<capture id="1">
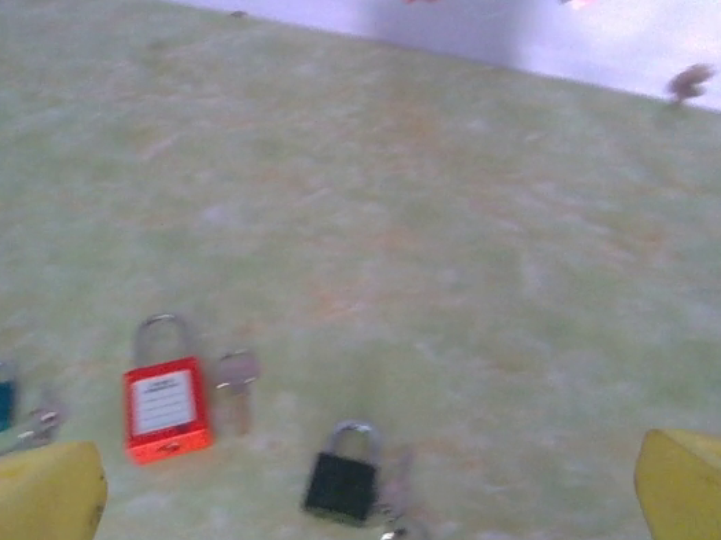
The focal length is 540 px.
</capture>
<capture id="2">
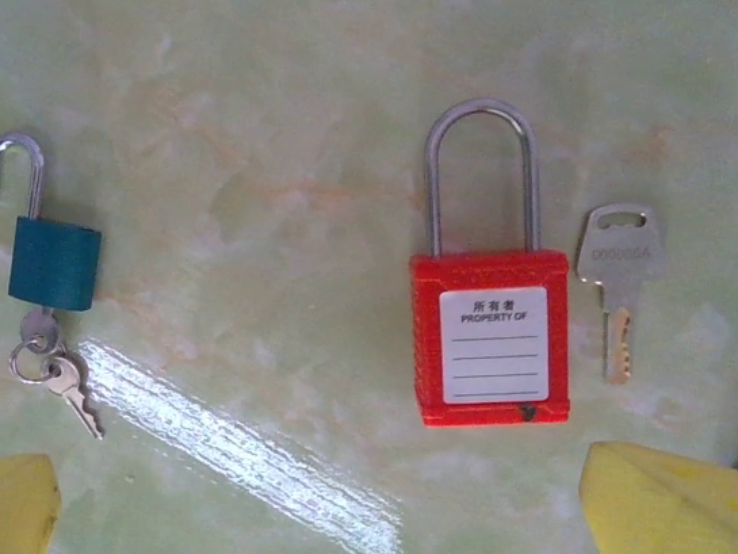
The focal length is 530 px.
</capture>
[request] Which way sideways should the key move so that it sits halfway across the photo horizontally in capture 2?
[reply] left
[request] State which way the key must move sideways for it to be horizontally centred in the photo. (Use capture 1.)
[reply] right
